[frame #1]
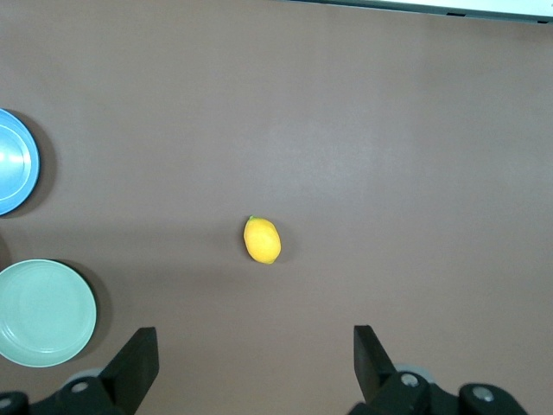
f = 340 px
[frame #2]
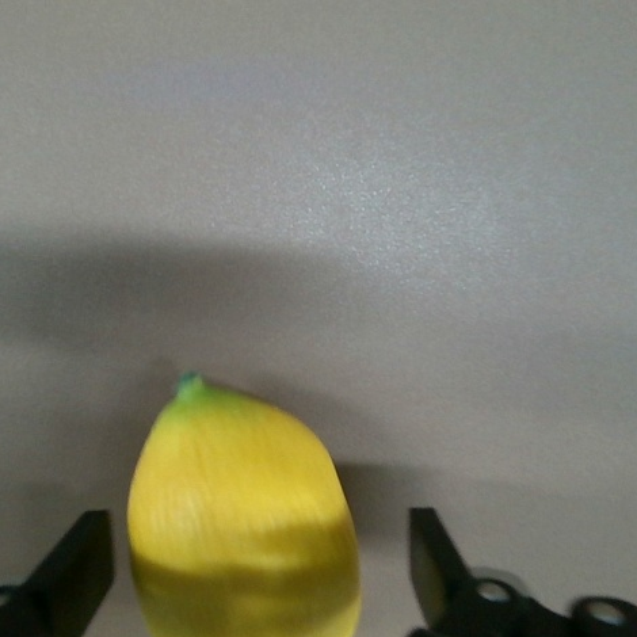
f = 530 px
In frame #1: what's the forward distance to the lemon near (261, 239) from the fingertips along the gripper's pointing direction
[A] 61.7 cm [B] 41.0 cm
B
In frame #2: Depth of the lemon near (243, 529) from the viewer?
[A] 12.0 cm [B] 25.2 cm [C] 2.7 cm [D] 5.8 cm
A
